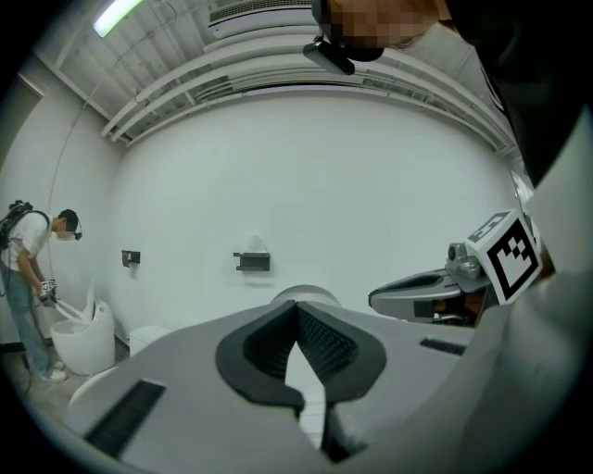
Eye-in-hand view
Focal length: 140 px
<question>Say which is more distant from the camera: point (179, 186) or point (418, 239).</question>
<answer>point (179, 186)</answer>
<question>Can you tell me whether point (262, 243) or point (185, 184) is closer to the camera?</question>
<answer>point (262, 243)</answer>
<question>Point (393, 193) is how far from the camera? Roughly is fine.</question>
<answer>78 cm</answer>
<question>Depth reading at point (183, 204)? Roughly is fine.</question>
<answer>84 cm</answer>
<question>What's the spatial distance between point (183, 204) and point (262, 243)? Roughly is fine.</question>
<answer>69 cm</answer>
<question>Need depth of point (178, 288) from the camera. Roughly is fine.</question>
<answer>76 cm</answer>
